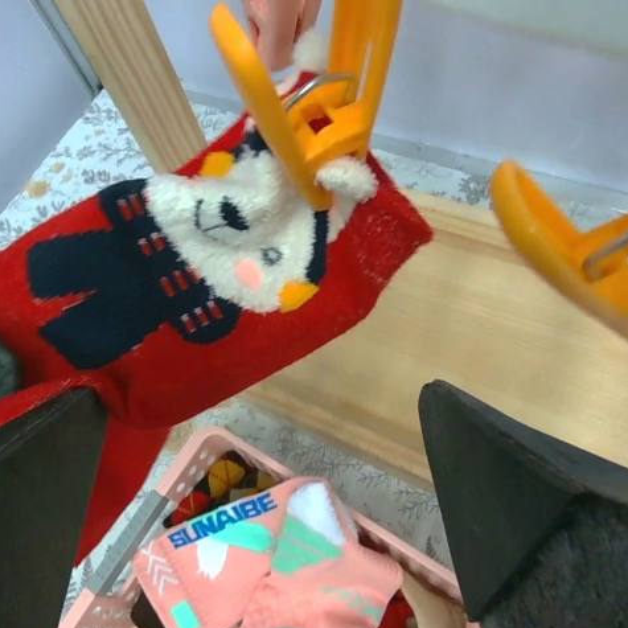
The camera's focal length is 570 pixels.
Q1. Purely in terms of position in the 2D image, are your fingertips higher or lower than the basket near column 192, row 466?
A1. Higher.

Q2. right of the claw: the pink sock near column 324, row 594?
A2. Yes.

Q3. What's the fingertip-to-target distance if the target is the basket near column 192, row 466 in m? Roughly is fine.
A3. 0.30 meters.

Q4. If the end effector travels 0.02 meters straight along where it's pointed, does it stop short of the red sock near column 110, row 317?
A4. No.

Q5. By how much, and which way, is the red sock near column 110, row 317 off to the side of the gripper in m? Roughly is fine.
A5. 0.04 meters left.

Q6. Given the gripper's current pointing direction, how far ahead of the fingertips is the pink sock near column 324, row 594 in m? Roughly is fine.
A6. 0.03 meters.

